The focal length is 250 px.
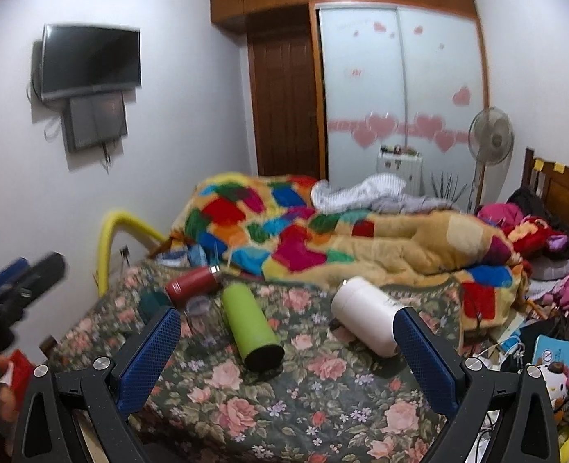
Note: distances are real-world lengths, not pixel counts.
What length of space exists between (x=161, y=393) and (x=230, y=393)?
0.121 meters

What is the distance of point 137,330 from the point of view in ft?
1.607

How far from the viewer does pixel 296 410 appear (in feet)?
0.959

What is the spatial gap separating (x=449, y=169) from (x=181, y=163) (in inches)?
90.95

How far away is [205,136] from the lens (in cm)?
216.9

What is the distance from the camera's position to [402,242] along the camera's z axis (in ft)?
2.386

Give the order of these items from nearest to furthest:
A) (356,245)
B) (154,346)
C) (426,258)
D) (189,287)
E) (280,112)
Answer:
(154,346)
(189,287)
(426,258)
(356,245)
(280,112)

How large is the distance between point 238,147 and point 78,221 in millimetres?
2087

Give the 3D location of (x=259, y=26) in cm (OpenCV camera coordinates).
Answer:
(-27.8, -229.3, 213.4)

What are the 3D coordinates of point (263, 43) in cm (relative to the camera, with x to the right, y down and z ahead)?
(-24.8, -224.2, 240.1)

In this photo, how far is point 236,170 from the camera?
111.56 inches

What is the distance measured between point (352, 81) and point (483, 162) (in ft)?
4.115

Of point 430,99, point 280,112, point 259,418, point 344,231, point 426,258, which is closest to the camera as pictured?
point 259,418

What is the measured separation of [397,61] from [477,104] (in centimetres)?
80.7

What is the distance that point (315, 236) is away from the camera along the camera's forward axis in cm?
90.1

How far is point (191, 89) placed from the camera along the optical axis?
185.8cm

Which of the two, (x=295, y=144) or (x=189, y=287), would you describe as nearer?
(x=189, y=287)

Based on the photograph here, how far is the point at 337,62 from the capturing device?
1.813m

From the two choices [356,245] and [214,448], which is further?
[356,245]

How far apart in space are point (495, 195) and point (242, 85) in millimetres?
2938

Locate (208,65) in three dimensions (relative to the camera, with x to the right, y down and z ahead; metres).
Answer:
(-0.737, -1.612, 1.999)

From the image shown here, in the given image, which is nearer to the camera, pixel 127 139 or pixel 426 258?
pixel 426 258

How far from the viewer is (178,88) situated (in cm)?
169.2
